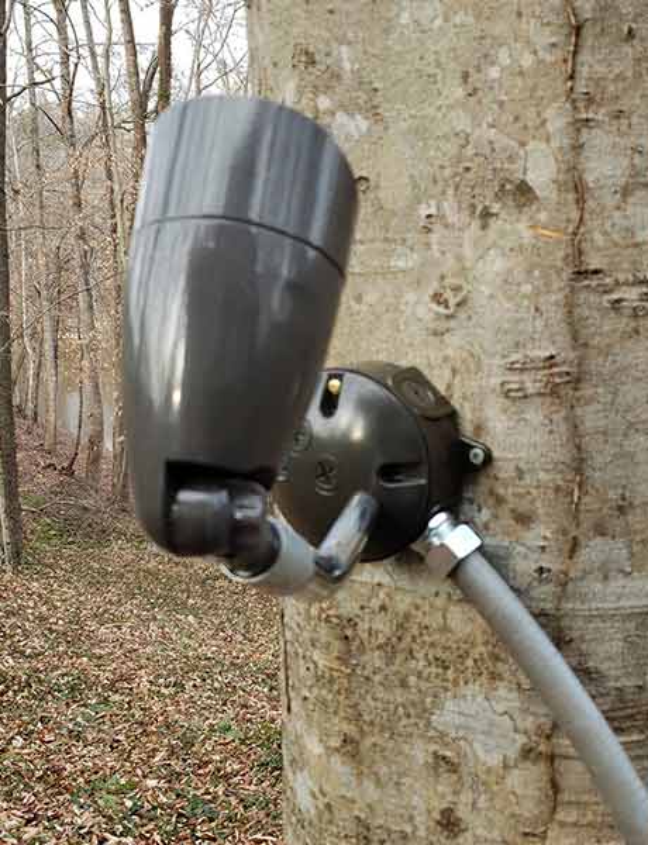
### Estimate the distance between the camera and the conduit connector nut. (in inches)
It's roughly 27.5 in from the lens.

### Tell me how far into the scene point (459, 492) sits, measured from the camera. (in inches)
28.4 in, roughly.

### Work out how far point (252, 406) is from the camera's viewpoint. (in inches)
It's 23.7 in away.

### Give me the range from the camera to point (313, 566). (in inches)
It's roughly 25.4 in from the lens.

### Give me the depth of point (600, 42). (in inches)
Depth: 27.5 in.

